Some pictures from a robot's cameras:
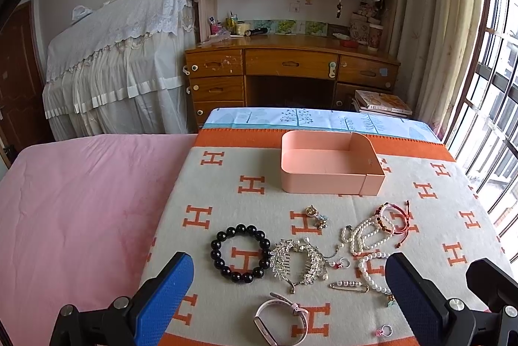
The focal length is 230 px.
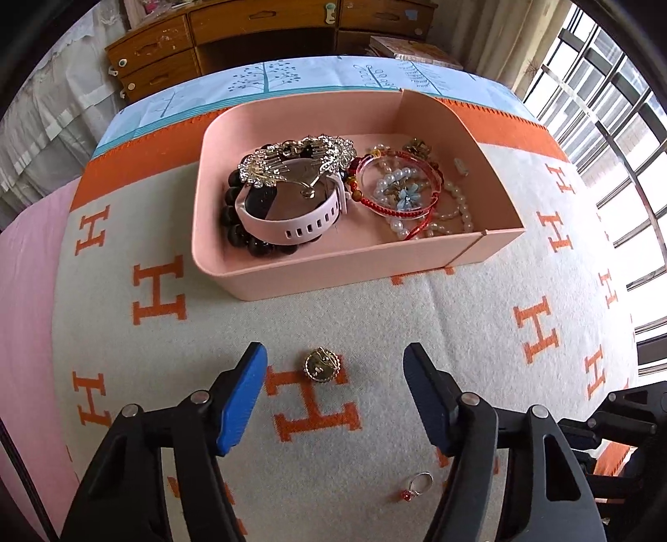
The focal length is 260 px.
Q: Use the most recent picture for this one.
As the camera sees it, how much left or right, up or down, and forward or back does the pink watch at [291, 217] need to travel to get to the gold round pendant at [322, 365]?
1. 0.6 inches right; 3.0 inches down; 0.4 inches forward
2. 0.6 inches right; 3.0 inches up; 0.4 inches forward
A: 1.
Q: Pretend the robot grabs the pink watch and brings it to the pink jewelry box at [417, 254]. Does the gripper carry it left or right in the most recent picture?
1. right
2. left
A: 1.
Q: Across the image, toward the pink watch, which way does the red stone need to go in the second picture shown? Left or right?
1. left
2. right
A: 1.
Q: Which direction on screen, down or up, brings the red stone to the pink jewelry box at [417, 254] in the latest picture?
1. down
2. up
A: 2.
